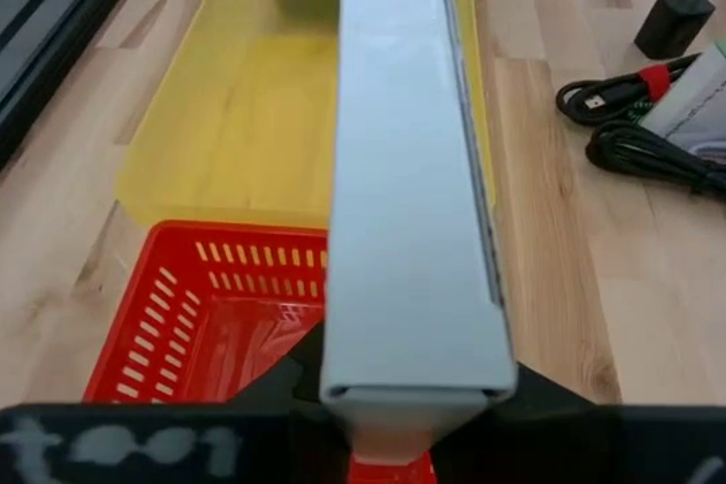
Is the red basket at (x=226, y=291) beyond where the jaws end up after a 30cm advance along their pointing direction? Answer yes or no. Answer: no
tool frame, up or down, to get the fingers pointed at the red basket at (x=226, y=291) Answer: The gripper should go down.
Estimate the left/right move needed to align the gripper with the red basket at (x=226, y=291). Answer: Estimate: 0.076m to the left.
